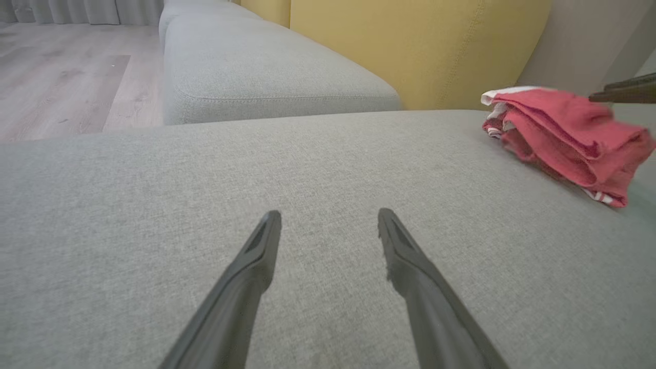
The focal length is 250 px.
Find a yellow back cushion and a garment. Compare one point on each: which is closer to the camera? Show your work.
Yellow back cushion: pixel (410, 46), depth ≈ 67.4 cm
Garment: pixel (559, 132), depth ≈ 26.0 cm
Depths: 26.0 < 67.4
Answer: garment
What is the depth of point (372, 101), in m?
0.614
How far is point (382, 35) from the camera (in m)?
0.760
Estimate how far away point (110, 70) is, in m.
1.427
